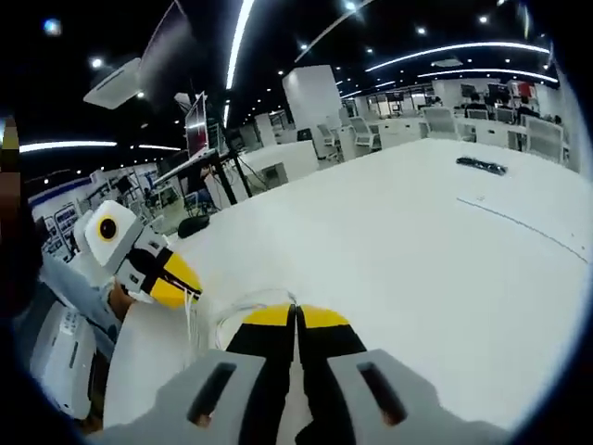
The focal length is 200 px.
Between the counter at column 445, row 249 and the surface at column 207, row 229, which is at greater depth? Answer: It's the surface at column 207, row 229.
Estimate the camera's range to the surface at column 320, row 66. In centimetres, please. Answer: Around 376.1 centimetres.
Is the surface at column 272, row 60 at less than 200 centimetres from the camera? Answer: No
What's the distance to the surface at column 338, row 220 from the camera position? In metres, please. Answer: Approximately 0.307 metres.
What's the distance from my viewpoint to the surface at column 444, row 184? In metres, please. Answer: It's roughly 0.303 metres from the lens.
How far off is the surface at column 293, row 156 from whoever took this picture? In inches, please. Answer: 78.9 inches from the camera.
